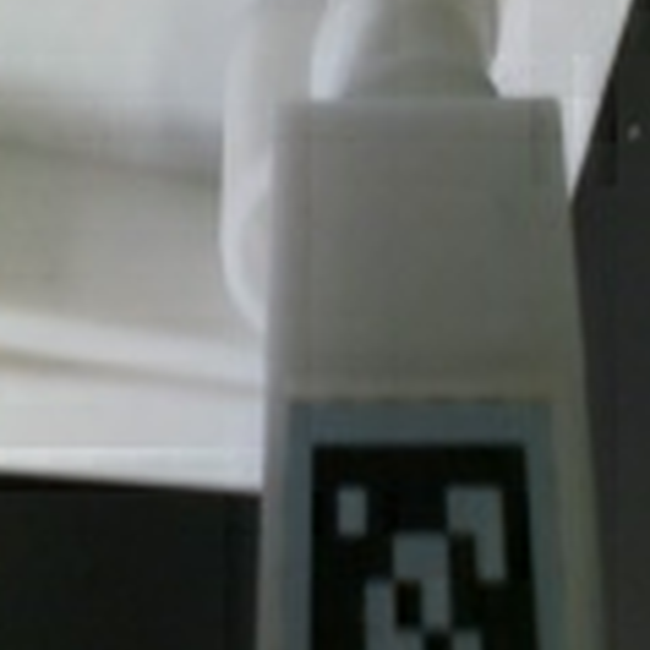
1. depth of the surface at (215, 303)
Approx. 18.4 cm
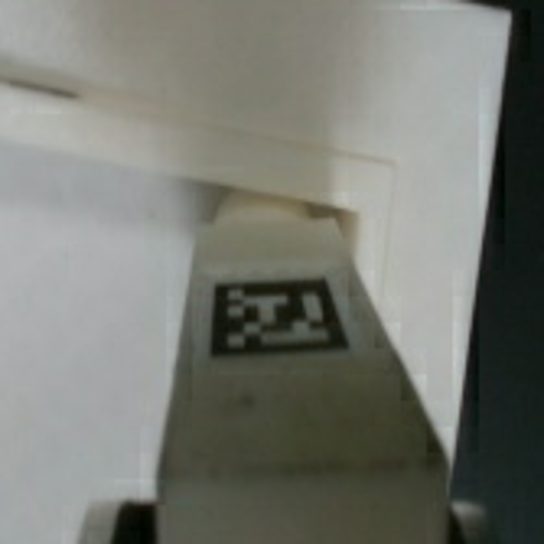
2. depth of the surface at (50, 76)
Approx. 10.9 cm
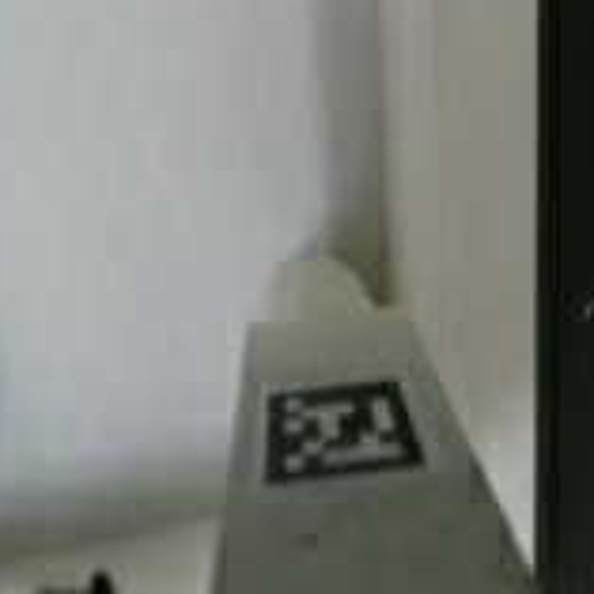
3. depth of the surface at (482, 297)
Approx. 12.4 cm
